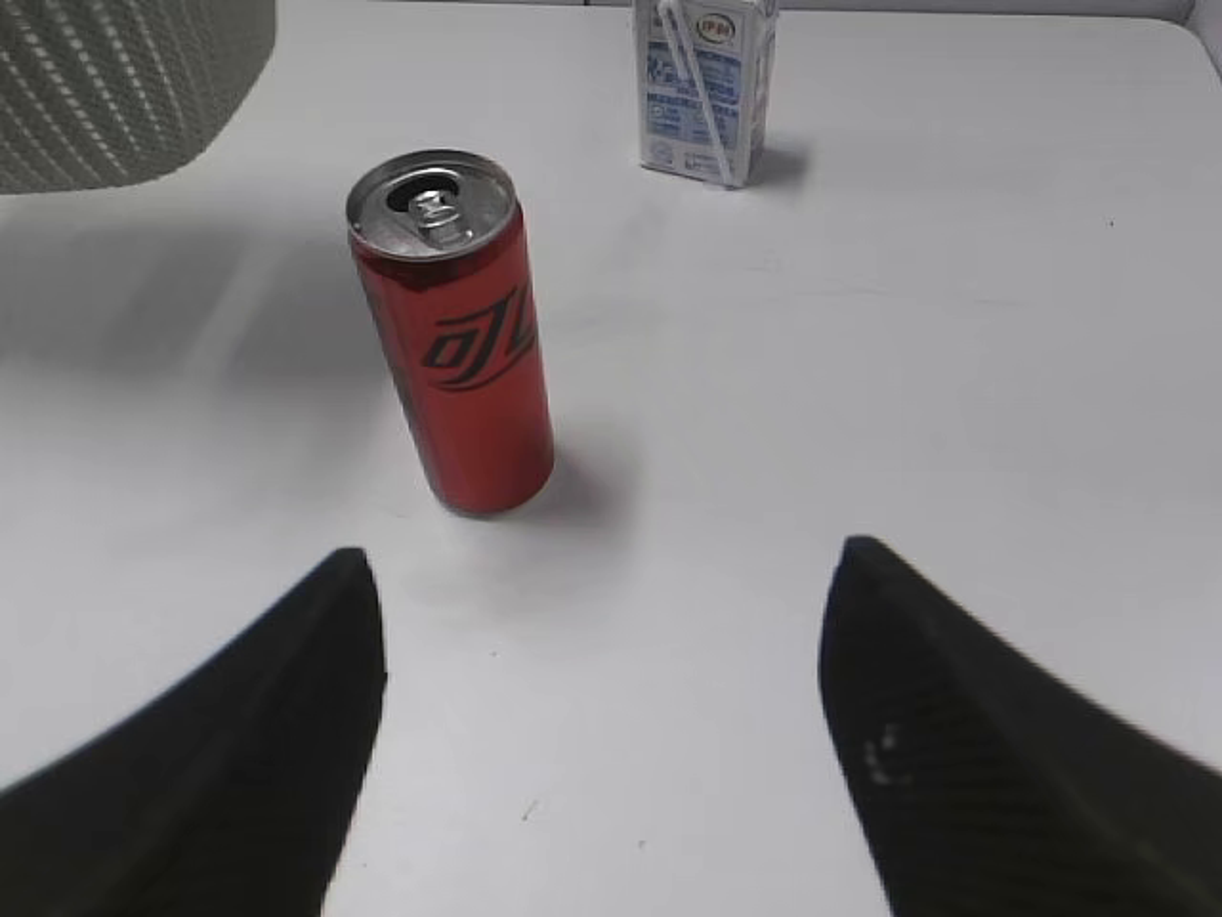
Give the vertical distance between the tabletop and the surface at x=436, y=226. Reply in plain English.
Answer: Its height is 13.9 cm.
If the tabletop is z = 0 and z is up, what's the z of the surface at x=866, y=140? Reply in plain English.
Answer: Its height is 0.0 cm.
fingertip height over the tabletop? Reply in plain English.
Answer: The tips are 20.8 cm up.
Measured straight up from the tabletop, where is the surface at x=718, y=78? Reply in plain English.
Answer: Its height is 6.3 cm.
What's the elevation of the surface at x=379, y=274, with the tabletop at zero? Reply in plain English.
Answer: Its height is 13.0 cm.
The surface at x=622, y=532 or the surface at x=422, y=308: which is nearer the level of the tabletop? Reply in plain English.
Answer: The surface at x=622, y=532 is lower.
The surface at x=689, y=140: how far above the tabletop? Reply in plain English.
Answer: It's 2.6 cm up.
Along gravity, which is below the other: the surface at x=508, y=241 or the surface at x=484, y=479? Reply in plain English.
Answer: The surface at x=484, y=479 is lower.
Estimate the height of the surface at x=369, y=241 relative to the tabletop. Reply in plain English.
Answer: It's 14.0 cm up.
